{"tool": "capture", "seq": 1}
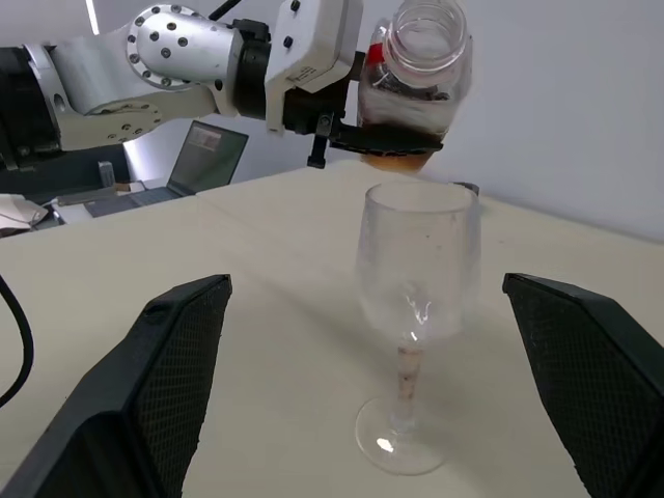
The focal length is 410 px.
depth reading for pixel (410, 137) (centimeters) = 25.6
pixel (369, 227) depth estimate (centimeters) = 21.9
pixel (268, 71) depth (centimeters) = 23.3
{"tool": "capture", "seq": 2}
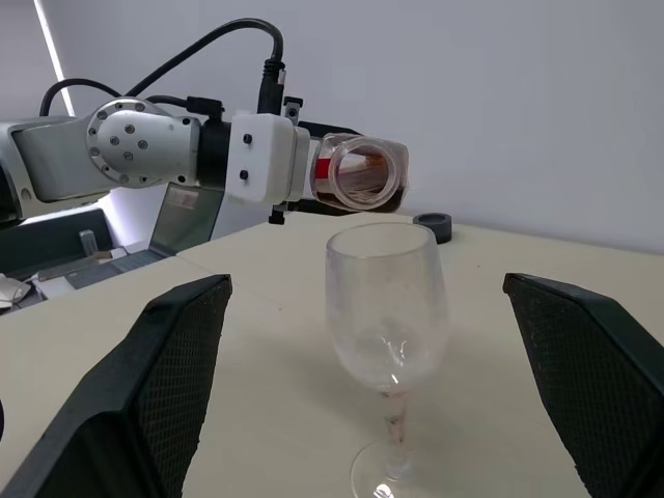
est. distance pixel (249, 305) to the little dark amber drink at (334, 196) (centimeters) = 32.5
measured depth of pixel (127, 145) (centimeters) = 26.4
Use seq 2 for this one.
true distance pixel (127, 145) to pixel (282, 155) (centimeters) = 10.8
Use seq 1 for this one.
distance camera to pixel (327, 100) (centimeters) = 24.9
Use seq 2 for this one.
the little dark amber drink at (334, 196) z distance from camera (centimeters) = 25.8
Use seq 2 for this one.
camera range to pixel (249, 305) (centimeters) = 54.5
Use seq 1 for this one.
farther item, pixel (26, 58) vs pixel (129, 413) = pixel (26, 58)
